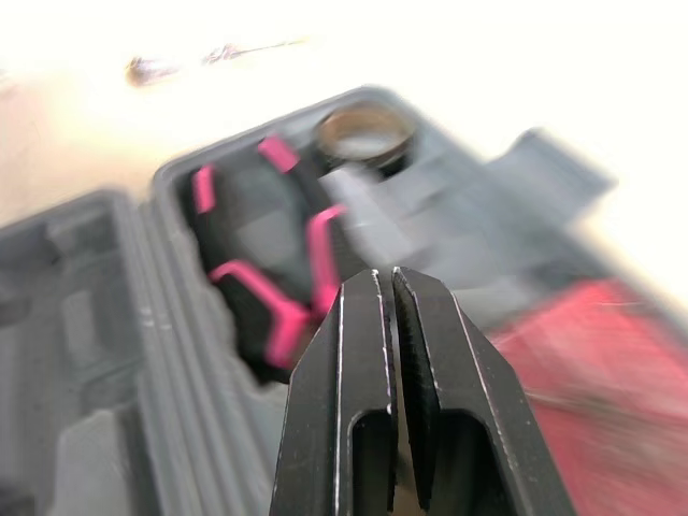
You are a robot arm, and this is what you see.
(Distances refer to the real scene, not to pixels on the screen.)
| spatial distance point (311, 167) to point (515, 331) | 3.9 inches |
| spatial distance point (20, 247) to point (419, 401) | 6.9 inches |
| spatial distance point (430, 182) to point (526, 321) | 3.0 inches |
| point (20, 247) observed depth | 6.5 inches |
